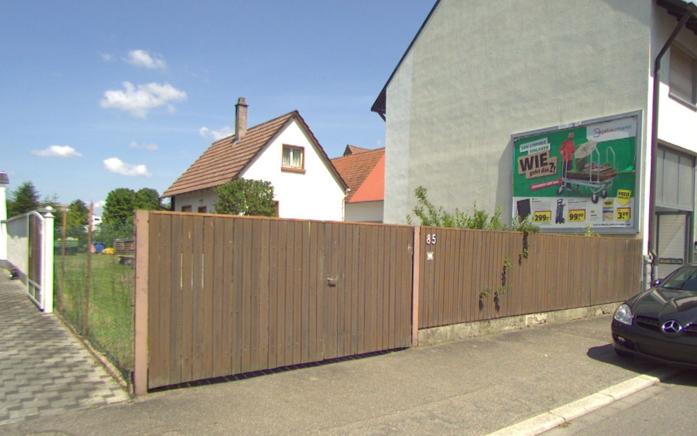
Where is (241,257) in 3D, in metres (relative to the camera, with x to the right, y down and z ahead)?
(-1.10, 0.40, 5.26)

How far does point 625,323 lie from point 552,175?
8.45 metres

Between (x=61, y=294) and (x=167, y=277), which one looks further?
(x=61, y=294)

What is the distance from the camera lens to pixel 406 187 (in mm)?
19163

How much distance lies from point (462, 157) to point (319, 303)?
12105mm

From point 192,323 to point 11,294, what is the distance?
865 centimetres

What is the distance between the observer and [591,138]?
13104mm

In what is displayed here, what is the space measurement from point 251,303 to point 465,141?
42.4 ft

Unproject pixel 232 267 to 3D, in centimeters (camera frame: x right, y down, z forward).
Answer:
(-118, 49, 520)

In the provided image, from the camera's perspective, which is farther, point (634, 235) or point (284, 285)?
point (634, 235)

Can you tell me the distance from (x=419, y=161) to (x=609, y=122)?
280 inches

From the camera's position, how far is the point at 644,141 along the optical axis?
1202 centimetres

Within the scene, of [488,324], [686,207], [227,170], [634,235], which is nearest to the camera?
[488,324]

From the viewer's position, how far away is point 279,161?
20730 mm

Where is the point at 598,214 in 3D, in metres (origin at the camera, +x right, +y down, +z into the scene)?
(6.38, -0.10, 12.85)

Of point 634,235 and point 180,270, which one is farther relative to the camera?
point 634,235

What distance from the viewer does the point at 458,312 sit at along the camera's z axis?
7.44 metres

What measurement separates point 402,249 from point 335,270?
3.74 feet

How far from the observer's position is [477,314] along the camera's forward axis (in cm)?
772

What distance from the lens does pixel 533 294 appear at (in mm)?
8734

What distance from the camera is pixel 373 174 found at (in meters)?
32.1

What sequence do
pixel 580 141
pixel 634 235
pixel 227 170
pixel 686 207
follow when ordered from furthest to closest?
pixel 227 170 > pixel 686 207 > pixel 580 141 > pixel 634 235

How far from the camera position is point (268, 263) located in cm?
549
